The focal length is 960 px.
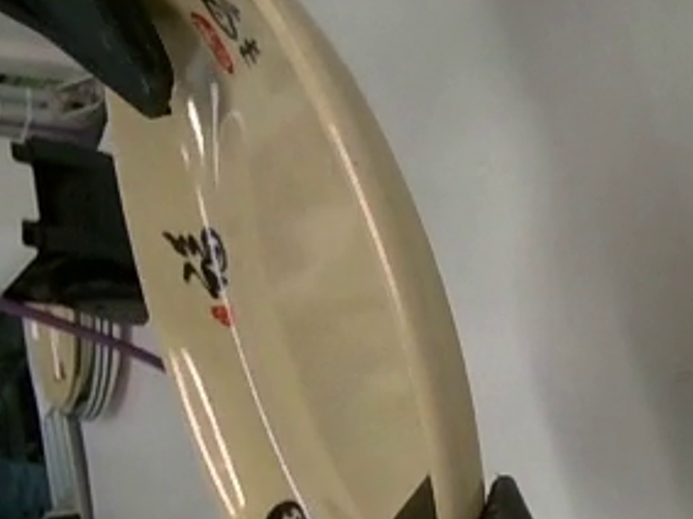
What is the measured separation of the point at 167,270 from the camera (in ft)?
0.786

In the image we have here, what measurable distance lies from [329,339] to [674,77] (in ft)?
0.677

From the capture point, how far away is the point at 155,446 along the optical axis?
0.797 metres

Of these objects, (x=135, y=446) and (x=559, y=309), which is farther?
(x=135, y=446)

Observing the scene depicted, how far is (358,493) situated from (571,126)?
0.757 feet

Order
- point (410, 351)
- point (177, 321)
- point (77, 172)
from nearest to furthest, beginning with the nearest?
point (410, 351) → point (177, 321) → point (77, 172)

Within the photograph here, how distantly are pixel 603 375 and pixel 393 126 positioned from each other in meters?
0.196

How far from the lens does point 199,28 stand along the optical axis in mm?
189

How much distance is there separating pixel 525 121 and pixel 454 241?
6.9 cm

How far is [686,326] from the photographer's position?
32.8 centimetres

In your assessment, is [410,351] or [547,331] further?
[547,331]

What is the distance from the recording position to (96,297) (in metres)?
0.544

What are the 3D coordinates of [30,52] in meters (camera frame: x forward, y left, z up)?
(0.910, 0.265, 0.173)

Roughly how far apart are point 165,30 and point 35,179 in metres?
0.357

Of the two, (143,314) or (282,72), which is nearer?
(282,72)

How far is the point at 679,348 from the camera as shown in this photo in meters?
0.331

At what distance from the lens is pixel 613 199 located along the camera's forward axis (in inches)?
14.35

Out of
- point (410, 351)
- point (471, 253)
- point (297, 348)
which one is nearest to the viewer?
point (410, 351)

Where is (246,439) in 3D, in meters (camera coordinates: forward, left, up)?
(0.235, 0.024, -0.044)

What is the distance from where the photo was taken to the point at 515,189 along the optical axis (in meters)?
0.416

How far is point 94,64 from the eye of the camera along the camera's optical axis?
0.658 feet

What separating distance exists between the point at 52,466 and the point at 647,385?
840 millimetres

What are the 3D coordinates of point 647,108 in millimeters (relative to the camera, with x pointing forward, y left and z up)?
(352, -111, 56)
